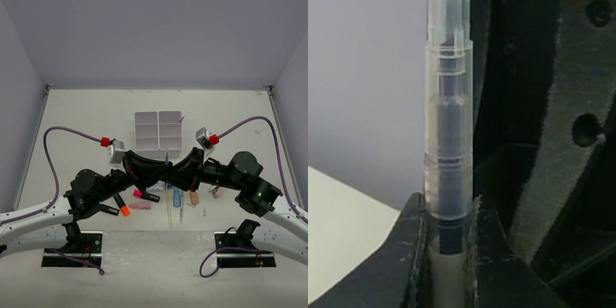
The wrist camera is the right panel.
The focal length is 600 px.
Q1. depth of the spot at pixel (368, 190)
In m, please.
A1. about 0.832 m

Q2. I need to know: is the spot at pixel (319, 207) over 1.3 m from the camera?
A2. no

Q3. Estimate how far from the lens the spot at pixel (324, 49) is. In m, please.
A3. about 0.769 m

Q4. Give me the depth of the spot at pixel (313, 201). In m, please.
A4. about 0.725 m

